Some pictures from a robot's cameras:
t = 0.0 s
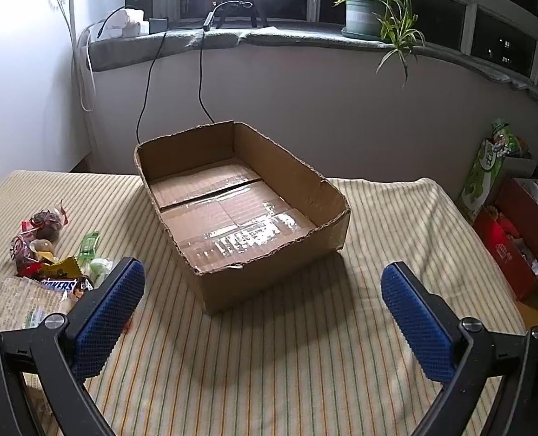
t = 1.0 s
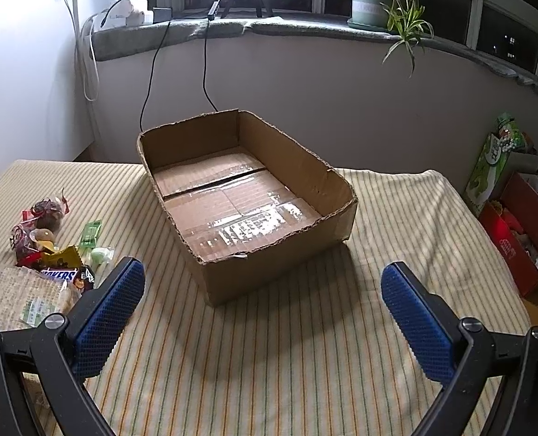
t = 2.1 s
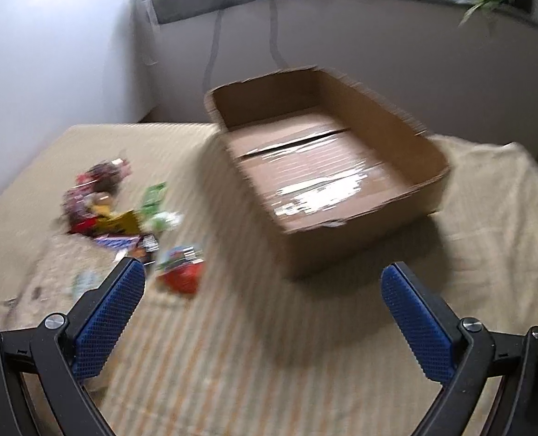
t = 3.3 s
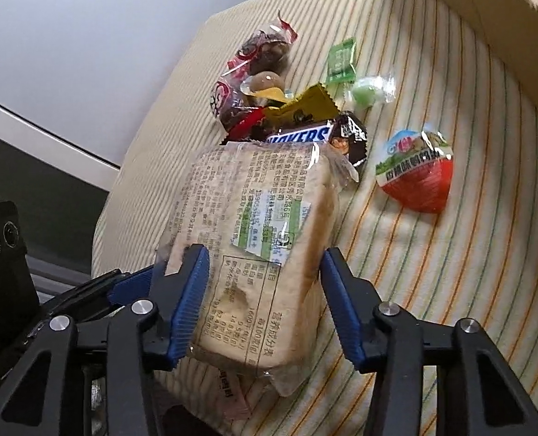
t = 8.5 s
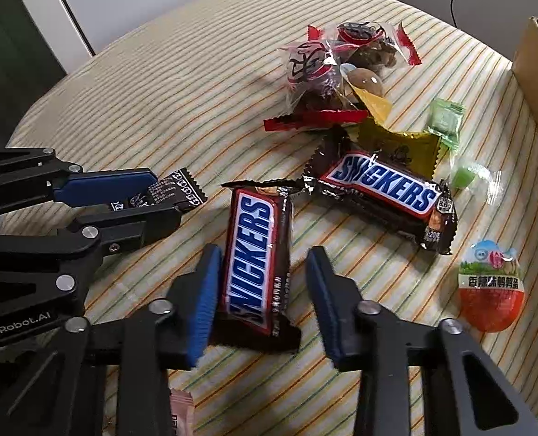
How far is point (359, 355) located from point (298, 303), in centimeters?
About 5.2 centimetres
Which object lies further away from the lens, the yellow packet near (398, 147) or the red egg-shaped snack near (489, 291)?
The yellow packet
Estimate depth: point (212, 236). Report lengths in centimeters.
About 13.8 centimetres
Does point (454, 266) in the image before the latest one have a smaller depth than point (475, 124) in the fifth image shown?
Yes
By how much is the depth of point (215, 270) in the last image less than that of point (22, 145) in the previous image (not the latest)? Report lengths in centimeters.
17.3 centimetres
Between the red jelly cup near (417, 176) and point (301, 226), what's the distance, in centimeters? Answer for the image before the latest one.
About 5.7 centimetres
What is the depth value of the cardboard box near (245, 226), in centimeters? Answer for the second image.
About 31.6 centimetres
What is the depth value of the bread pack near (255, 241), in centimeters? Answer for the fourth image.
About 11.9 centimetres
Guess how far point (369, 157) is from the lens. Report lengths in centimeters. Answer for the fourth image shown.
About 14.8 centimetres
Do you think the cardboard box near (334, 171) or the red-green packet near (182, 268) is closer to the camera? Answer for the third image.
The red-green packet
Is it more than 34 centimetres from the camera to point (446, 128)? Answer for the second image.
Yes
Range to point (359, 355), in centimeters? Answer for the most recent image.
About 7.0 centimetres
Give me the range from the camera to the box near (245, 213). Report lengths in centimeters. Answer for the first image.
About 35.3 centimetres
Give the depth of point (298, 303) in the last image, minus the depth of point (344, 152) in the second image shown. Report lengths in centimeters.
-59.7 centimetres
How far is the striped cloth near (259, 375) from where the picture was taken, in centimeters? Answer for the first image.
About 20.5 centimetres
